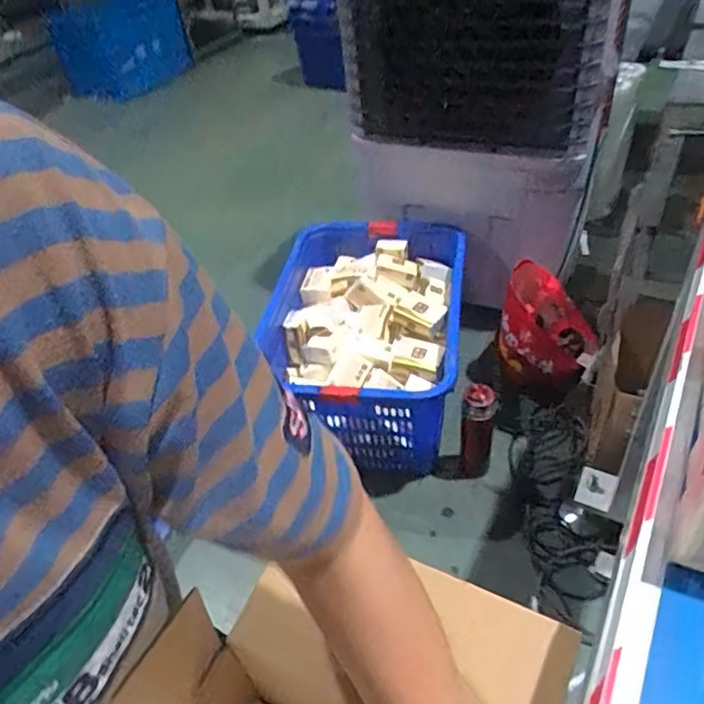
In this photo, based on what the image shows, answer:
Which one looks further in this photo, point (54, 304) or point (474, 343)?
point (474, 343)

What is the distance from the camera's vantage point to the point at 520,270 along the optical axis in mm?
1538

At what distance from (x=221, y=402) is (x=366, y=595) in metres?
0.154

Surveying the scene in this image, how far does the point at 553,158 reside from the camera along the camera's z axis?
54.70 inches

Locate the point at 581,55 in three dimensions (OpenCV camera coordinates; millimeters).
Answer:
(467, -604, 1163)

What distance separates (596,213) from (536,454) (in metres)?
1.011

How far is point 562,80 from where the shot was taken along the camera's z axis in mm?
1250

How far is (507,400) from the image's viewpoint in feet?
5.234

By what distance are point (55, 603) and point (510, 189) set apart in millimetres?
1489

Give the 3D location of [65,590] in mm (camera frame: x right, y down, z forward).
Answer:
(-110, 92, 221)

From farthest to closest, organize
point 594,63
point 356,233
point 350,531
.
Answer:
point 356,233 > point 594,63 > point 350,531

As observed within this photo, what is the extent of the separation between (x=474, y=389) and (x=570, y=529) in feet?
1.318

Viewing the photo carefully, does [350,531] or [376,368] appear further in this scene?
[376,368]

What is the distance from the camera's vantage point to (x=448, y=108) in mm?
1517

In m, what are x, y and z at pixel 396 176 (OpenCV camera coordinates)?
(0.126, -0.496, 1.619)

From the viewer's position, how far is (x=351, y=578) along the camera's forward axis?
0.325 m

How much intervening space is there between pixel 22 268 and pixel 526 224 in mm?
1510

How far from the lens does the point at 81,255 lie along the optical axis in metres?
0.196

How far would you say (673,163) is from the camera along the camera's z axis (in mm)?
1043

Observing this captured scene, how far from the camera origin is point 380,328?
4.984 feet

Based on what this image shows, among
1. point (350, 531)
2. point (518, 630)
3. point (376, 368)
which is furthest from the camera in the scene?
point (376, 368)

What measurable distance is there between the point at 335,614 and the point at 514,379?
1334 mm

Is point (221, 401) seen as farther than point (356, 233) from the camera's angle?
No
